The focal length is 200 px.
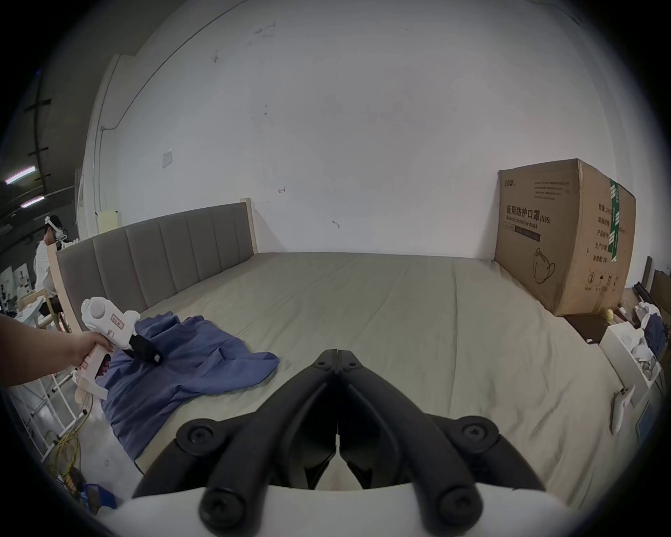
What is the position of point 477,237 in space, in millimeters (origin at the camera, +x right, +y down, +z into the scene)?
(769, -172, 892)

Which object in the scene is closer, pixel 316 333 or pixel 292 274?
pixel 316 333

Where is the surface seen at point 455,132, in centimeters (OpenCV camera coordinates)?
(61.6, -70.0, 73.9)

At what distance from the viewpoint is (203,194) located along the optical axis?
1.32 metres

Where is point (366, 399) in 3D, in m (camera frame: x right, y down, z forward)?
(0.012, 0.051, 0.066)

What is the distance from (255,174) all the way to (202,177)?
0.57 meters

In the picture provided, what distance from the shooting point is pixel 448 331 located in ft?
1.35

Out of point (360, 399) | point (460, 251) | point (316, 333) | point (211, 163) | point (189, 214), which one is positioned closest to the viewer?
point (360, 399)

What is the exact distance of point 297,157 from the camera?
1035mm

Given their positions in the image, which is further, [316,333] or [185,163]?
[185,163]

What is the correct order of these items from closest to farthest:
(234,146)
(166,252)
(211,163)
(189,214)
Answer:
(166,252)
(189,214)
(234,146)
(211,163)

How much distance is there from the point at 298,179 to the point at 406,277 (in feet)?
2.69

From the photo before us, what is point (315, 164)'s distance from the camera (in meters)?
1.02

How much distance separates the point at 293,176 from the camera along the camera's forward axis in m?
1.08

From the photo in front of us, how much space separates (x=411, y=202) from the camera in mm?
949

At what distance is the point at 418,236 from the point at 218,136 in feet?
5.11

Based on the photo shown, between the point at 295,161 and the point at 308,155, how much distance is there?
0.291 feet

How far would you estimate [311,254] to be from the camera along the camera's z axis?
3.728 ft

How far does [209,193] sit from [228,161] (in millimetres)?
318

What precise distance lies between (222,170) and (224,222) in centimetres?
54.7

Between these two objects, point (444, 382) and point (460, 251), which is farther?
point (460, 251)

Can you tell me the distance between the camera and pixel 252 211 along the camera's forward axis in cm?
124.4

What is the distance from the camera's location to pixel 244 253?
1183mm
